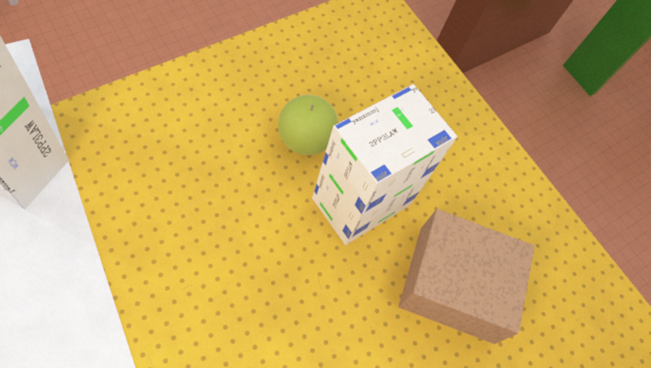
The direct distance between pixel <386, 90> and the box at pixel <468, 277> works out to 27 cm.
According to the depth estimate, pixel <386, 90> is 72 cm from the camera.
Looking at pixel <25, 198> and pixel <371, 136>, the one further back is pixel <25, 198>.
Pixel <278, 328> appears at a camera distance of 57 cm.
